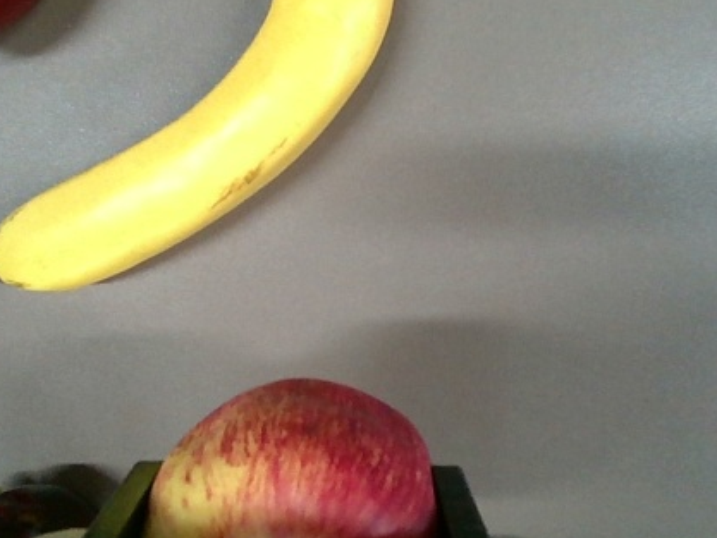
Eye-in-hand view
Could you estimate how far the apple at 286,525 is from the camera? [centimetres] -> Looks like 12.4 cm.
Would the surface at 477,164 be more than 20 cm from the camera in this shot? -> Yes
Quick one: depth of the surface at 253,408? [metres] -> The depth is 0.141 m.
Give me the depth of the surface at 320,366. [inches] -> Depth: 10.1 in.
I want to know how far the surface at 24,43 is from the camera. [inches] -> Approximately 9.5 in.
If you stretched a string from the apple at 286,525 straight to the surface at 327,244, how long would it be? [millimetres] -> Somewhere around 138 mm.
